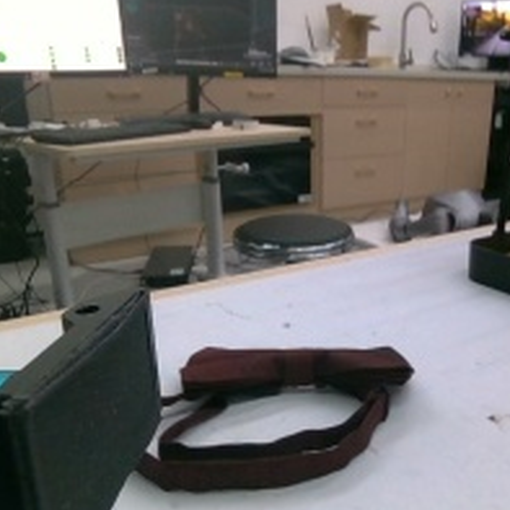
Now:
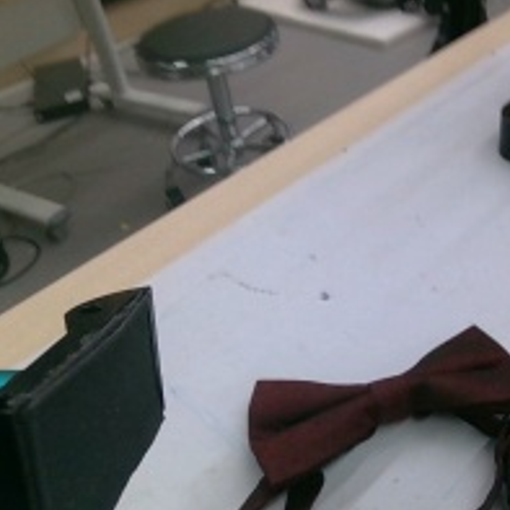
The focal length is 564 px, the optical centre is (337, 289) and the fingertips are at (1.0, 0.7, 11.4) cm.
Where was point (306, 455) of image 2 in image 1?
[216, 374]
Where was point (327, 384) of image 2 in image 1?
[255, 352]
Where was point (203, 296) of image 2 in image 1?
[195, 312]
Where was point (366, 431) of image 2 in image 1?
[271, 377]
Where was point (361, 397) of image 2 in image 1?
[272, 352]
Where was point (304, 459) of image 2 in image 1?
[214, 375]
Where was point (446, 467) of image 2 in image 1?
[325, 418]
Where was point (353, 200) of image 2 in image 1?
[338, 284]
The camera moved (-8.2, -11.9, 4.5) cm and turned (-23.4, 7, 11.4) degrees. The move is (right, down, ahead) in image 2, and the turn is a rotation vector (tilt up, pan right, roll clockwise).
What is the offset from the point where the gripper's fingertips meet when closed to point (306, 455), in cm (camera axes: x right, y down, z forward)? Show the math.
In image 1: (216, 374)
Lens distortion: small
Without the rotation = (216, 374) rotated by (23.4, -7, -11.4) degrees = (136, 171)
Parallax in y = 171 - 455 = -284 px
Pixels from centre = 171 - 289 = -118 px
Depth = (focal length × move down - pixels from centre × move ahead) / parallax = (564 × (-11.9) - (-118) × 4.5) / (-284) = (-6711.6 - (-531)) / (-284) = -6180.6 / (-284) = 21.8 cm
Right of the camera = (x - centre x) × depth / focal length = (306 - 337) × 21.8 / 564 = -1.2 cm
Down from the camera = (y - centre y) × depth / focal length = (455 - 289) × 21.8 / 564 = 6.4 cm
Offset = (right, down, depth) - fingertips = (-1.2, 6.4, 21.8) - (1.0, 0.7, 11.4) = (-2.2, 5.7, 10.4) cm
Between the fingers? no
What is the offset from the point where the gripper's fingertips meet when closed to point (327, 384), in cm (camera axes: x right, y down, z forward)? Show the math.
In image 1: (255, 352)
Lens distortion: small
Without the rotation = (255, 352) rotated by (23.4, -7, -11.4) degrees = (170, 140)
Parallax in y = 140 - 384 = -244 px
Pixels from centre = 140 - 289 = -149 px
Depth = (focal length × move down - pixels from centre × move ahead) / parallax = (564 × (-11.9) - (-149) × 4.5) / (-244) = (-6711.6 - (-670.5)) / (-244) = -6041.1 / (-244) = 24.8 cm
Right of the camera = (x - centre x) × depth / focal length = (327 - 337) × 24.8 / 564 = -0.4 cm
Down from the camera = (y - centre y) × depth / focal length = (384 - 289) × 24.8 / 564 = 4.2 cm
Offset = (right, down, depth) - fingertips = (-0.4, 4.2, 24.8) - (1.0, 0.7, 11.4) = (-1.4, 3.5, 13.4) cm
Between the fingers? no
